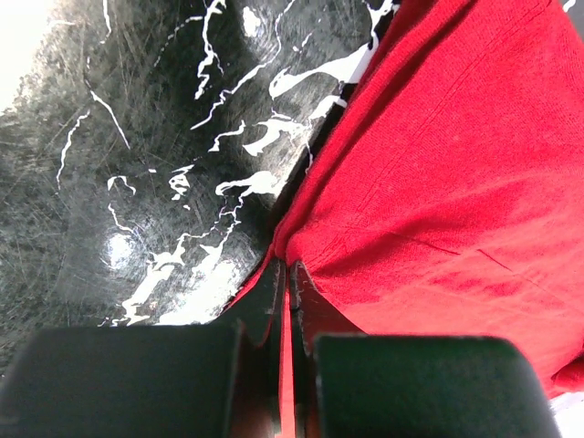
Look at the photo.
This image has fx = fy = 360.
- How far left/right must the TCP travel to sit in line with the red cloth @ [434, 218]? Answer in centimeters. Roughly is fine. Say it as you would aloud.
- right: six centimetres
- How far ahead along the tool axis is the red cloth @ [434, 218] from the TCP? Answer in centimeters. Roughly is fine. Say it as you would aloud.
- two centimetres
